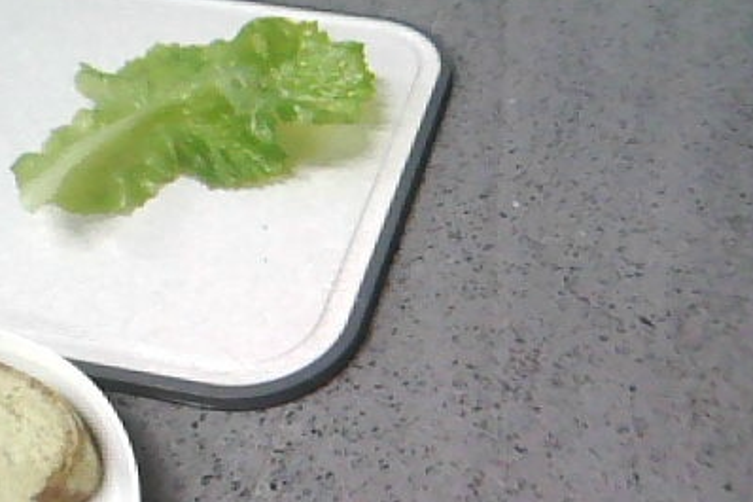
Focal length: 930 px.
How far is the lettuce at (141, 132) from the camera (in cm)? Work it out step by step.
True span ≈ 15.1 cm
Edge pixels: (11, 167), (370, 72)
Span in the image = √((370 − 11)² + (167 − 72)²) = 371 px
Distance from the camera = focal length × true span ÷ span in the image = 930 × 15.1 ÷ 371 = 37.9 cm
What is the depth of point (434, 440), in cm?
32.3
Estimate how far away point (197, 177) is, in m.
0.397
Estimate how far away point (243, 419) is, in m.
0.325
